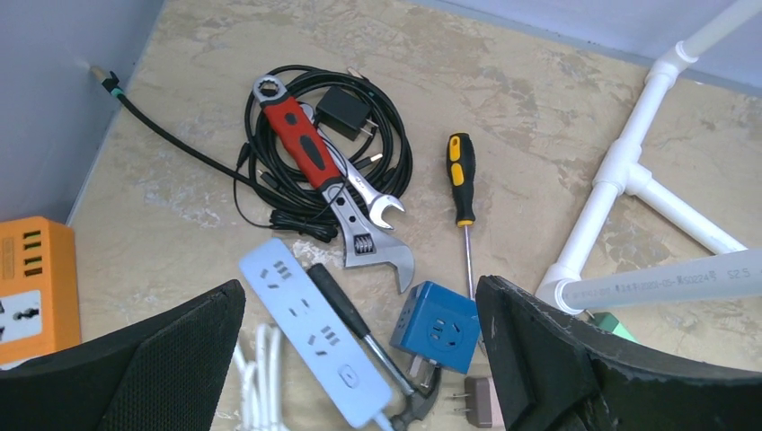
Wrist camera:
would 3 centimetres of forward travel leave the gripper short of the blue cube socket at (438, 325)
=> yes
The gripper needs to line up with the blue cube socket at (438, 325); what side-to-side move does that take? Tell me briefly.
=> 5.0 centimetres right or so.
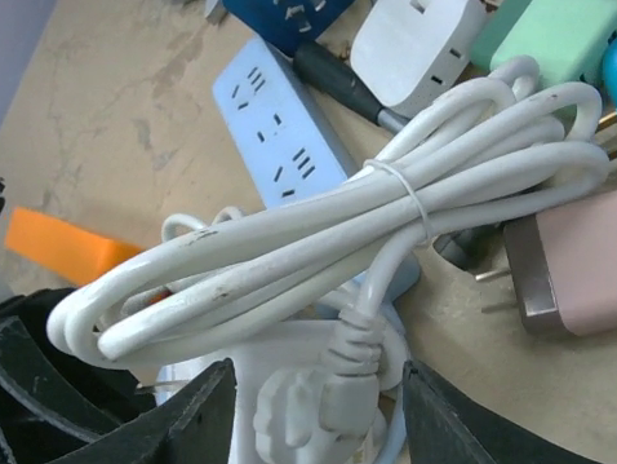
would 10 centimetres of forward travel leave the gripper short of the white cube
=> yes
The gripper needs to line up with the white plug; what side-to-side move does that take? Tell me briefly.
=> 0.4 centimetres right or so.
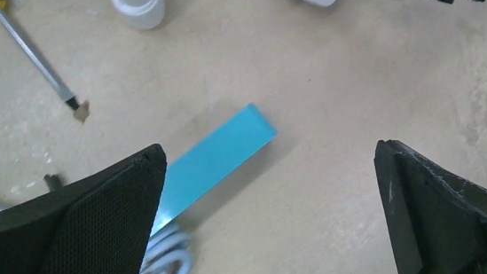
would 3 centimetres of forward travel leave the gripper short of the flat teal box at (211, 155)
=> yes
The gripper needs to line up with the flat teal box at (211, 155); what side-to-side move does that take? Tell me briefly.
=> 5.1 centimetres left or so.
